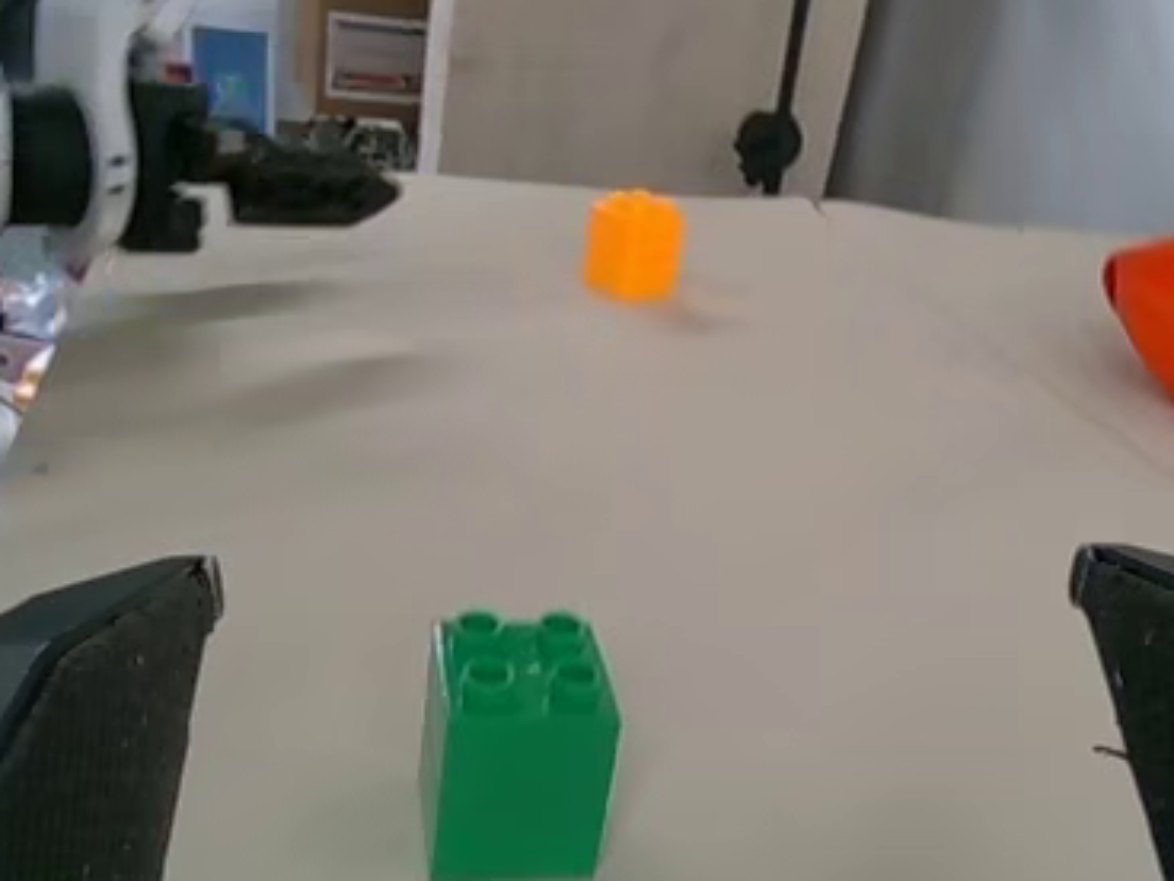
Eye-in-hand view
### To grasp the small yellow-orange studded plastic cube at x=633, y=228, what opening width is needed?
42 millimeters

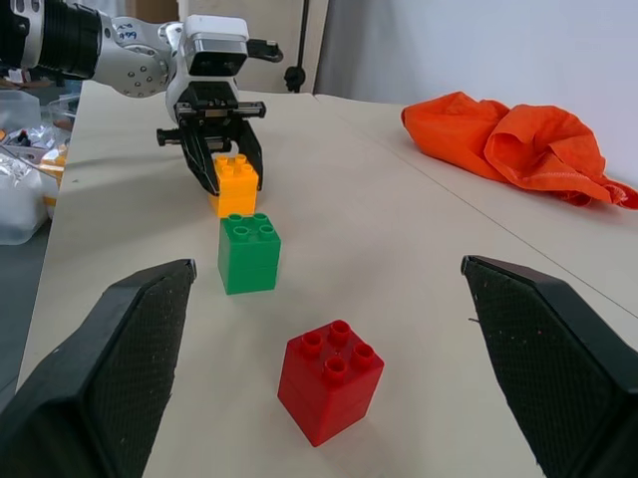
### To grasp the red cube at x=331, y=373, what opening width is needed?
48 millimeters

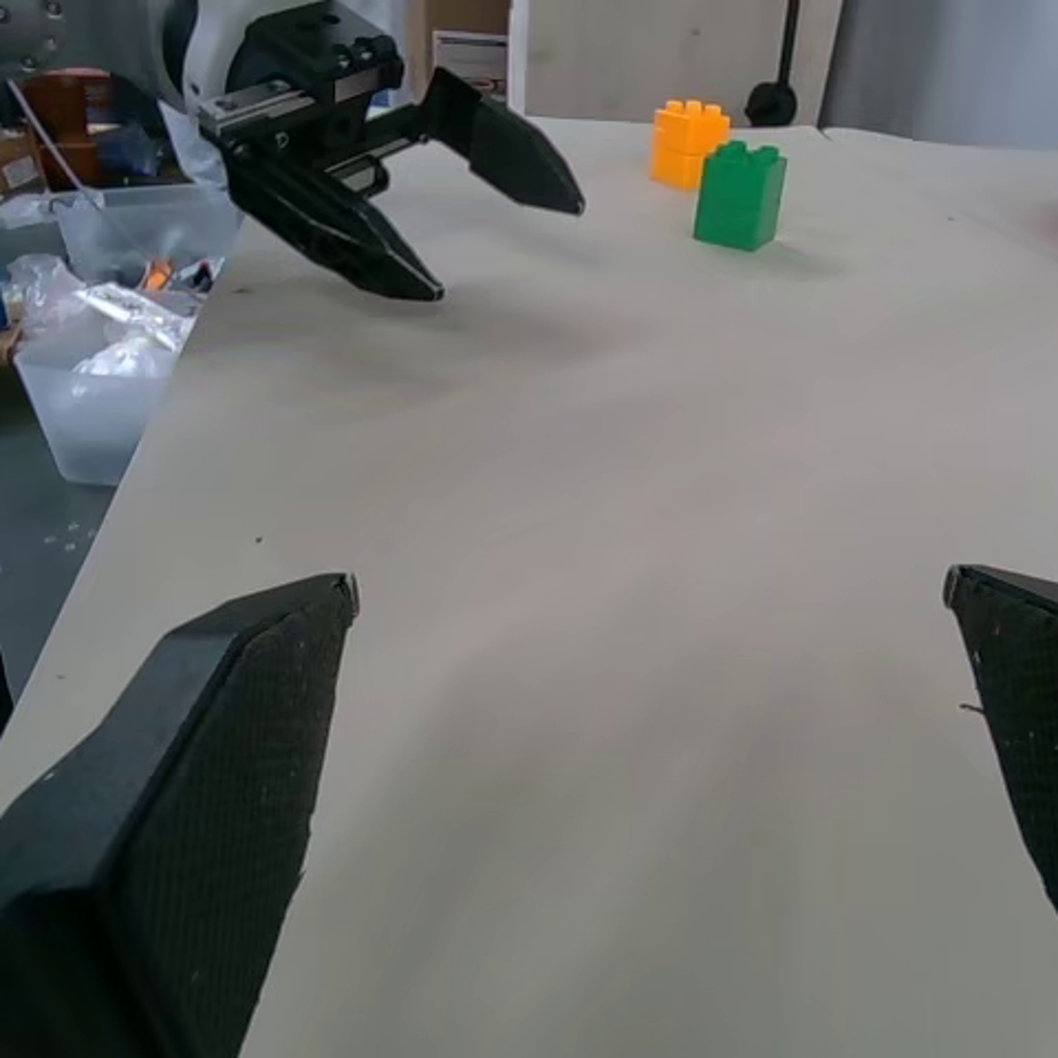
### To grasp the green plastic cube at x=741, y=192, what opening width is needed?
36 millimeters

